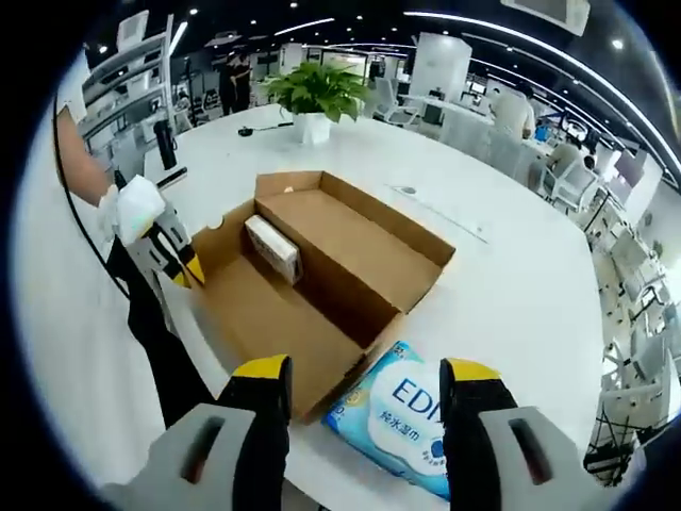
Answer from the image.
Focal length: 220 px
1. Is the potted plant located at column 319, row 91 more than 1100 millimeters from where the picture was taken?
No
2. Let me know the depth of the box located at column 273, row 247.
304 millimeters
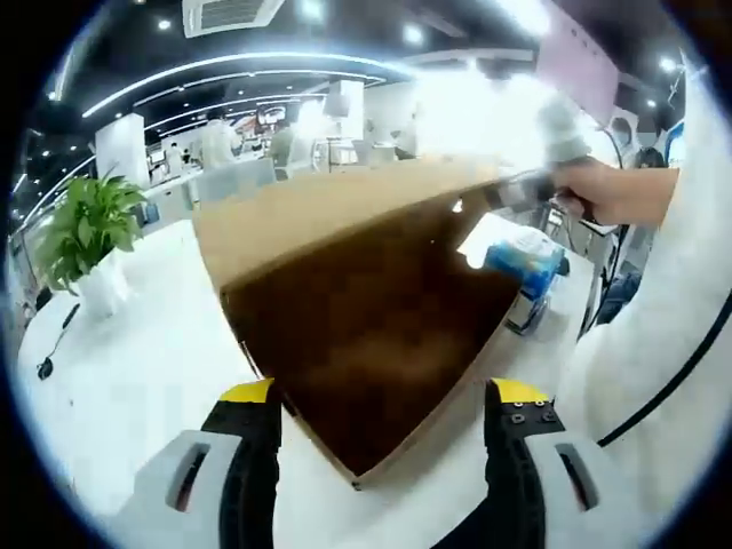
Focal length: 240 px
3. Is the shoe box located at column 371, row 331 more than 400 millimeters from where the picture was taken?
No
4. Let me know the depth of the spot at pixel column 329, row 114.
2843 millimeters
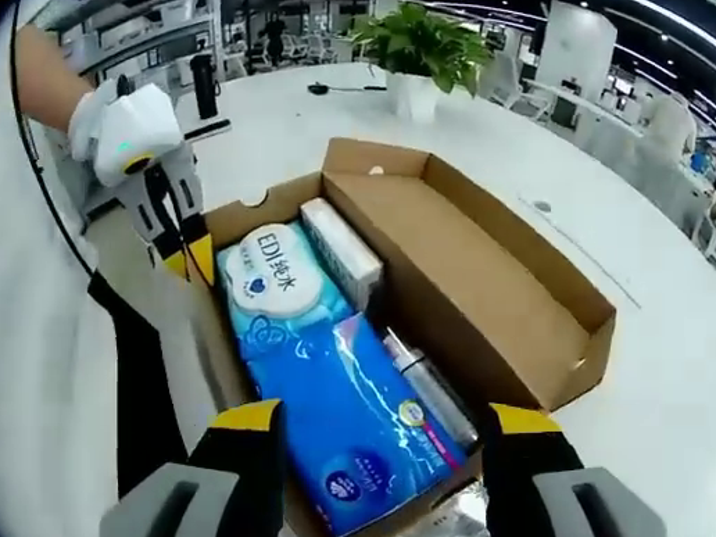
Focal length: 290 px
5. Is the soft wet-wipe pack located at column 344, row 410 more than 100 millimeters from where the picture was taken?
Yes
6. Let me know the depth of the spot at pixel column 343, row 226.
275 millimeters
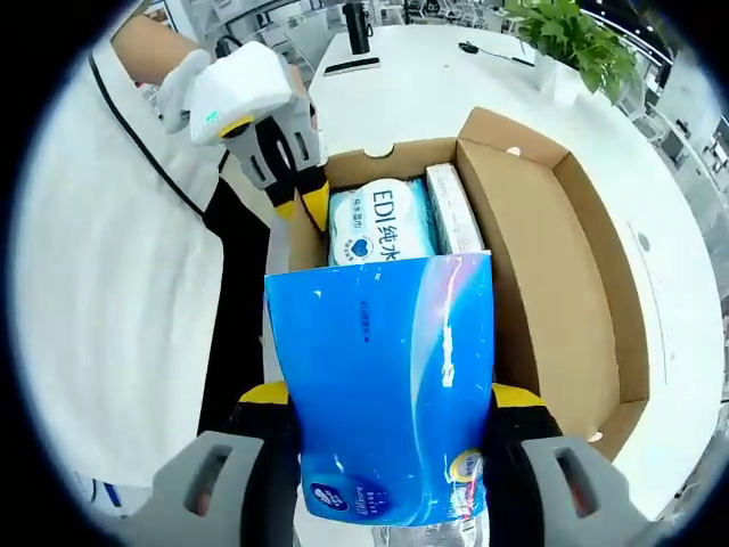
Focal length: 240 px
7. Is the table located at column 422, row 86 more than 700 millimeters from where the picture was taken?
No
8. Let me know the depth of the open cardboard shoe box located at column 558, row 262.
165 millimeters
